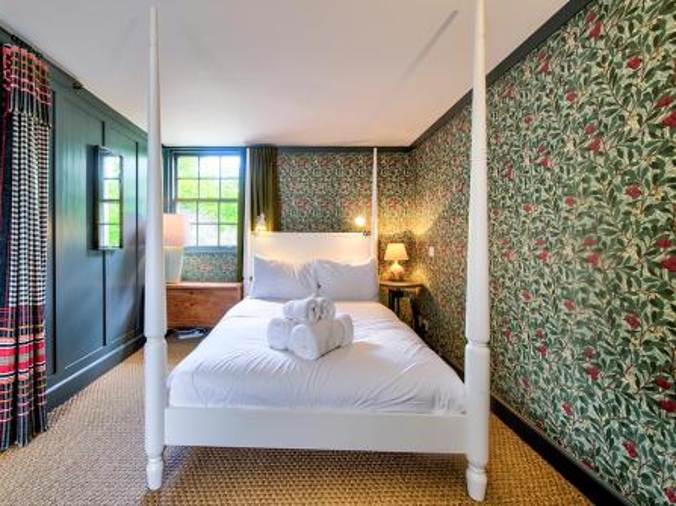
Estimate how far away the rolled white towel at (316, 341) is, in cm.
175.1
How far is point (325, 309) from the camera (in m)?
1.94
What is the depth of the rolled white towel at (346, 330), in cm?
192.8
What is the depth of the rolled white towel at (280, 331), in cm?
185.3
